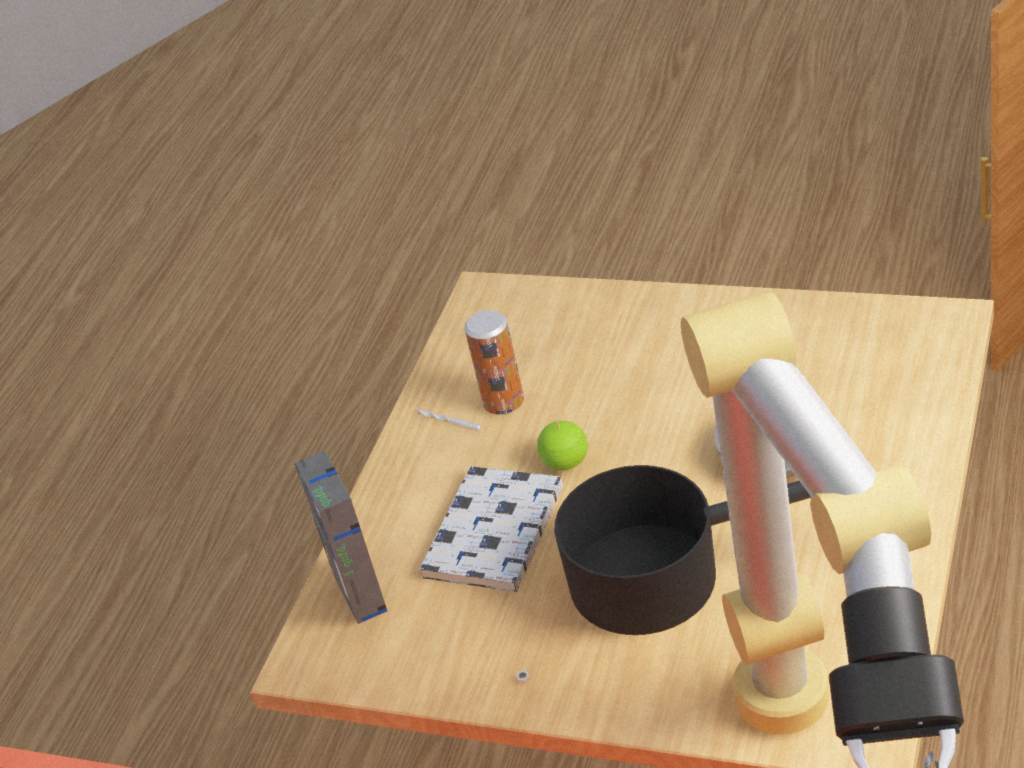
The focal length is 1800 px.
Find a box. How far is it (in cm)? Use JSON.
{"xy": [341, 536], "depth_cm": 194.5}
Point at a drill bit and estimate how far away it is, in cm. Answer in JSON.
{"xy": [451, 420], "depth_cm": 225.5}
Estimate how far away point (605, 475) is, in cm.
201.1
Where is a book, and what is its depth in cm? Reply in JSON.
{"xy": [492, 528], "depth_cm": 208.7}
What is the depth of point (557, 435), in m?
2.129
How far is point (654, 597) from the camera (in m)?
1.907
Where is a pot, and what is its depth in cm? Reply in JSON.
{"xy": [638, 541], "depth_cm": 204.7}
